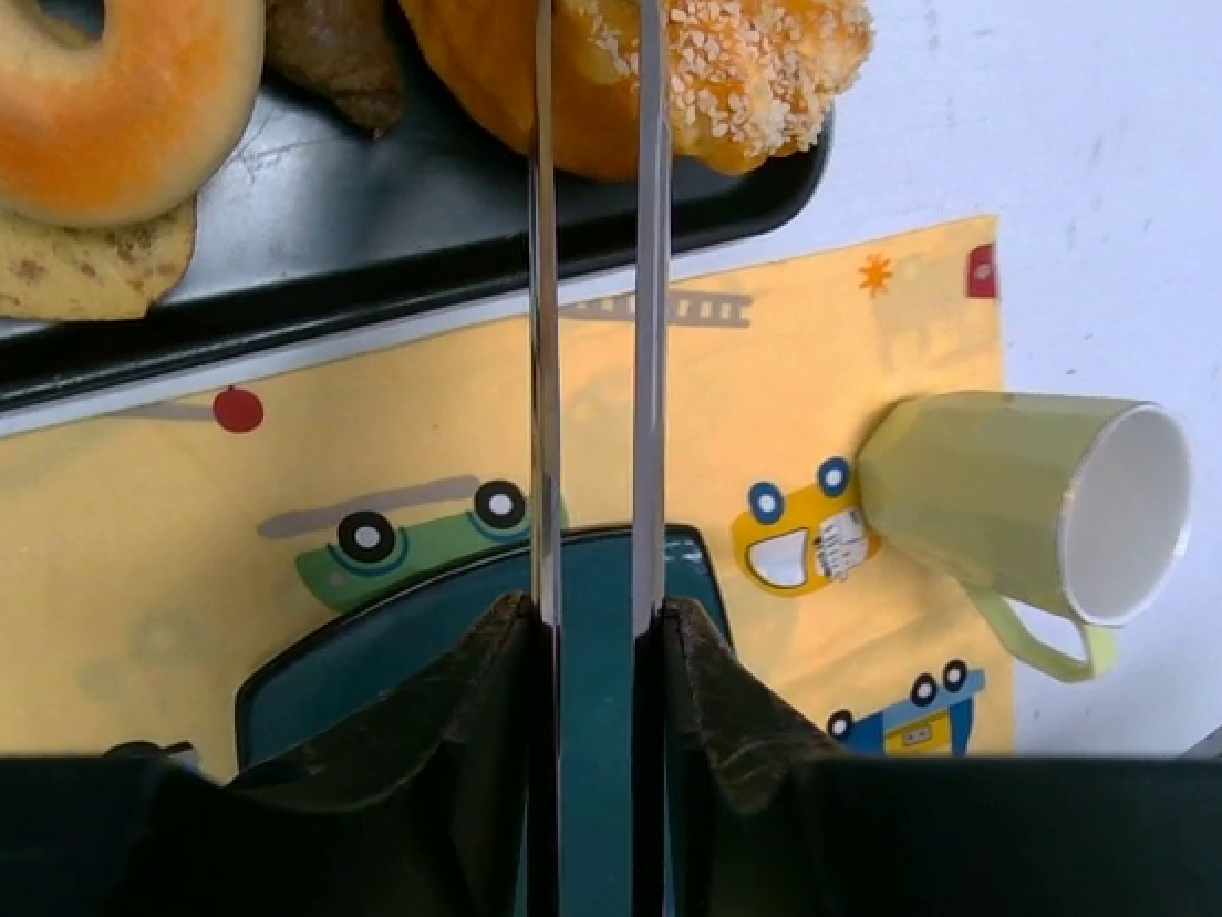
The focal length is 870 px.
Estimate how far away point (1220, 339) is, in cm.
51.5
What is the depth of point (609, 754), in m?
0.331
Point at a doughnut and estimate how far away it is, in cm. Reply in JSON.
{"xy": [100, 134], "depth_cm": 17.6}
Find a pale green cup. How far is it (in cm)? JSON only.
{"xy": [1050, 499], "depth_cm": 29.3}
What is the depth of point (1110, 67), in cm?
41.9
